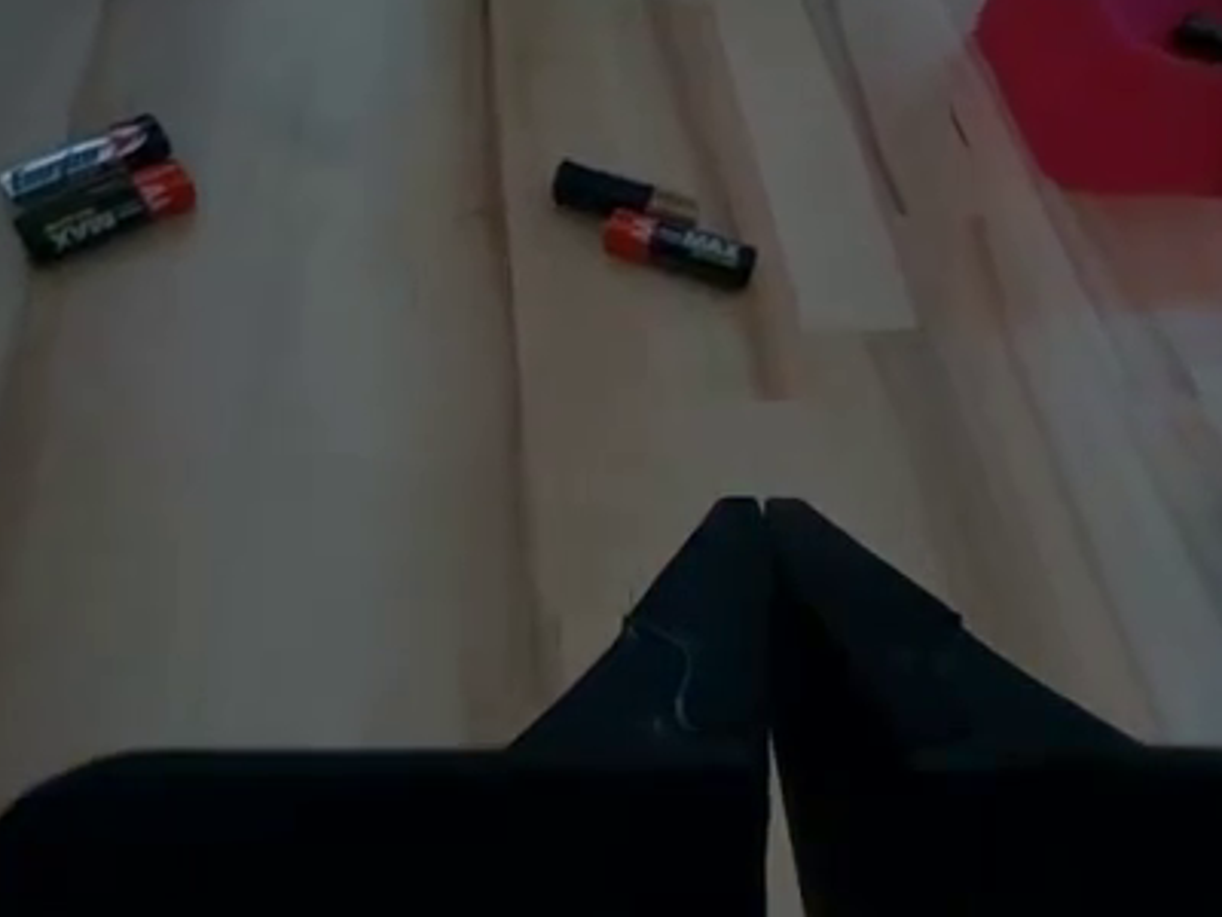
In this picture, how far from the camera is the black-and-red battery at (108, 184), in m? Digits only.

0.289

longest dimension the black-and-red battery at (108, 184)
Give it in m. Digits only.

0.048

